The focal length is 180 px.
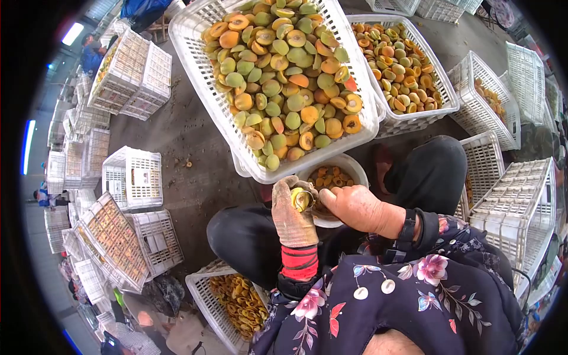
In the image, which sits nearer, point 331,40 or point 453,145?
point 453,145

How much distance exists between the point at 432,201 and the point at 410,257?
5.46 inches

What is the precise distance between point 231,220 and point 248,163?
0.15 m

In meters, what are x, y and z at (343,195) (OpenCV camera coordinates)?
(0.076, 0.022, 0.320)

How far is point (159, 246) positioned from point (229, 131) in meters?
0.84

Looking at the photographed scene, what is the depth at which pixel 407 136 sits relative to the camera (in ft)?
2.52

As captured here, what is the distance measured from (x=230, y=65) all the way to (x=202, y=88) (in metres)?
0.09

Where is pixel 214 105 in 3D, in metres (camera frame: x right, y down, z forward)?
(-0.200, -0.179, 0.359)

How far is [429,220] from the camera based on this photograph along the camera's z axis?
0.26 meters

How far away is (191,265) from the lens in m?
0.88

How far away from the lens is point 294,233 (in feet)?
0.99

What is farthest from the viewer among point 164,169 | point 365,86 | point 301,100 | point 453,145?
point 164,169

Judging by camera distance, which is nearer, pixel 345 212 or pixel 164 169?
pixel 345 212

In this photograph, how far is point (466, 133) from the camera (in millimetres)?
716

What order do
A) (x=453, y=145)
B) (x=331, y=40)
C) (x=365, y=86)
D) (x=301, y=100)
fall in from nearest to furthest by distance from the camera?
(x=453, y=145), (x=331, y=40), (x=365, y=86), (x=301, y=100)

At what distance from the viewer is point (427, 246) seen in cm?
25.6

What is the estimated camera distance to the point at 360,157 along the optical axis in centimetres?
78.3

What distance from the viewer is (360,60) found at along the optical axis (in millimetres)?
323

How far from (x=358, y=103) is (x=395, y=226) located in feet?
1.02

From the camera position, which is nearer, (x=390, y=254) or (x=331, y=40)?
(x=390, y=254)

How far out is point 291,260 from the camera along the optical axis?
30.5 cm

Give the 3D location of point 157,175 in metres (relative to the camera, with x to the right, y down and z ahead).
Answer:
(-0.904, -0.053, 0.880)

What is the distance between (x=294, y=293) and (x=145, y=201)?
98.0 centimetres
